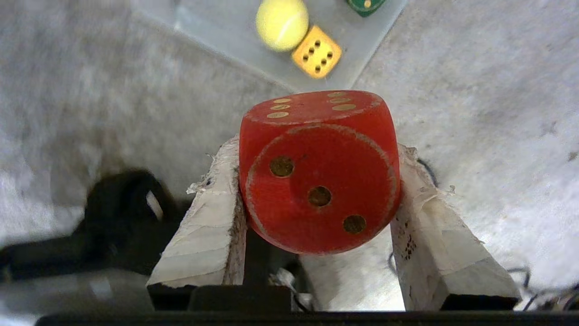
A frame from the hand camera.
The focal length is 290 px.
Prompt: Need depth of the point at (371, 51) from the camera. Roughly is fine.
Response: 41 centimetres

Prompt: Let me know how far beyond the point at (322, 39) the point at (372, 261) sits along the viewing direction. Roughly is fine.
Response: 28 centimetres

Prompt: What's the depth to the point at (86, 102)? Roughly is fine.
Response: 46 centimetres

